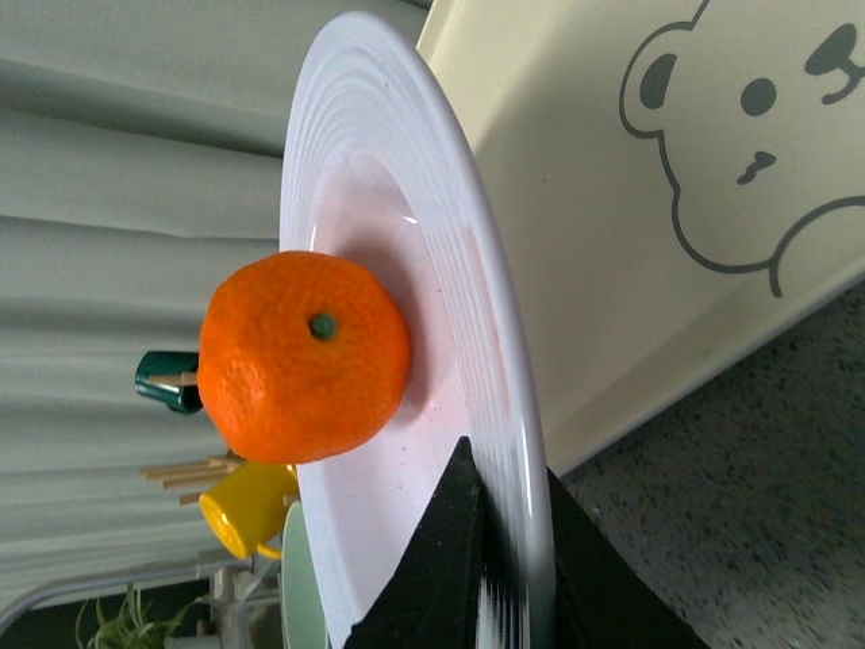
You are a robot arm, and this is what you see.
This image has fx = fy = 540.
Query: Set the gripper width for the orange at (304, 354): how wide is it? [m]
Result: 0.059 metres
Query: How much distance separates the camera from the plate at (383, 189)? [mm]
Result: 155 millimetres
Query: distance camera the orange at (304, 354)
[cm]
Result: 14.0 centimetres
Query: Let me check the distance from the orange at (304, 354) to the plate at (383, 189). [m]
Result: 0.053 metres
